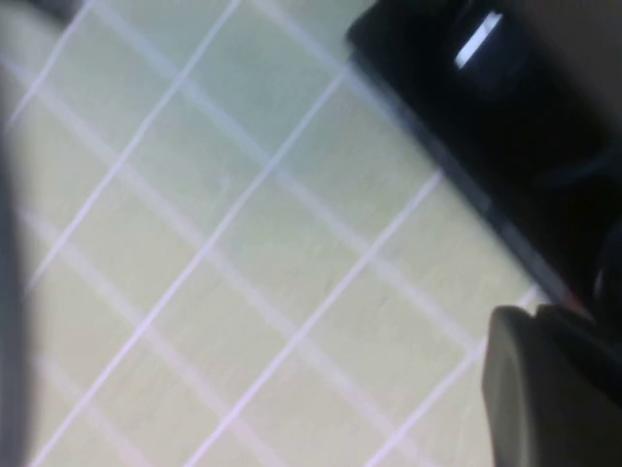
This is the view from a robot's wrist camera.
i need the depth for the point at 423,135
Measure in cm.

20.2 cm

Are the camera and the point at 91,371 separated by more than 10 cm? (Y/N)

Y

quick q: the point at 318,309 under 11 cm from the cam? (Y/N)

N

